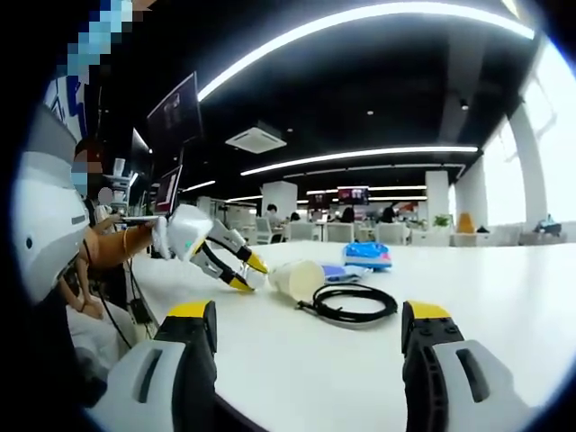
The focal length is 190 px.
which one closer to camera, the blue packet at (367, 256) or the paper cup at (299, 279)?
The paper cup.

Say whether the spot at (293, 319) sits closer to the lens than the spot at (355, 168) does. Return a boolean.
True

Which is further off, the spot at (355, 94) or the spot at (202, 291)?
The spot at (355, 94).

